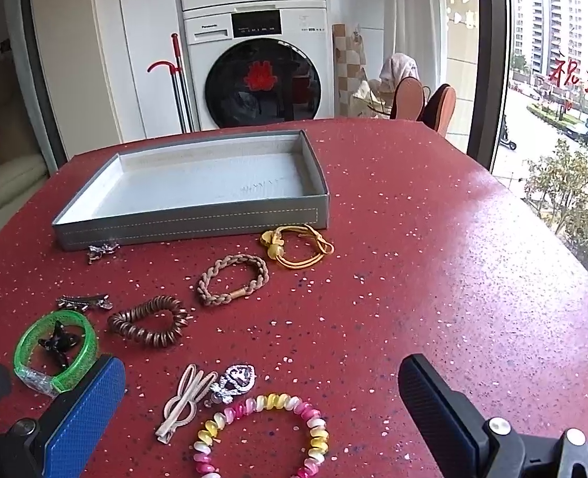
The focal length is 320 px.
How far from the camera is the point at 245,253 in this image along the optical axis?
0.284m

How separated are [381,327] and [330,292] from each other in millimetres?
48

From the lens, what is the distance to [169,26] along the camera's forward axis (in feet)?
3.540

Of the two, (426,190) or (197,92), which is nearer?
(426,190)

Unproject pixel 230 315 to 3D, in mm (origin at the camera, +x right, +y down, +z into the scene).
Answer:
(-45, 55, 226)

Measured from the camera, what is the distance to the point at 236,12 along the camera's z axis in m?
1.075

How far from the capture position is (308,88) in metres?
1.308

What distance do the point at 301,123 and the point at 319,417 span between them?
1.801 feet

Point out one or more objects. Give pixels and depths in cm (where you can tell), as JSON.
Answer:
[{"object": "brown coiled hair tie", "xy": [148, 322]}, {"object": "yellow cord bracelet", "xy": [296, 246]}, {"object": "silver pendant", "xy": [238, 380], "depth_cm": 17.3}, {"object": "small silver charm", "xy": [102, 251], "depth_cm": 27.8}, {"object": "pale metal clip", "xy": [182, 404], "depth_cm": 16.3}, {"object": "tray", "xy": [196, 217], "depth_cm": 28.8}]

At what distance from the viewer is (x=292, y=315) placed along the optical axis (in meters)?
0.225

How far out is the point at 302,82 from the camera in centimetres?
128.7

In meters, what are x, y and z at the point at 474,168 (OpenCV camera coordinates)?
(0.281, -0.114, 0.440)

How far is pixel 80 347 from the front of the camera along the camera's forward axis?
195 mm

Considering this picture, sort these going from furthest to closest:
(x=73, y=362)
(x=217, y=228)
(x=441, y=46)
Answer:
1. (x=441, y=46)
2. (x=217, y=228)
3. (x=73, y=362)

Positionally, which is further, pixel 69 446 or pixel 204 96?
pixel 204 96

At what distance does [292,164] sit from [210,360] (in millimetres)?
302

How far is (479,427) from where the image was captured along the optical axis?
0.209 ft

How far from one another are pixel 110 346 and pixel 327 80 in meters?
1.380
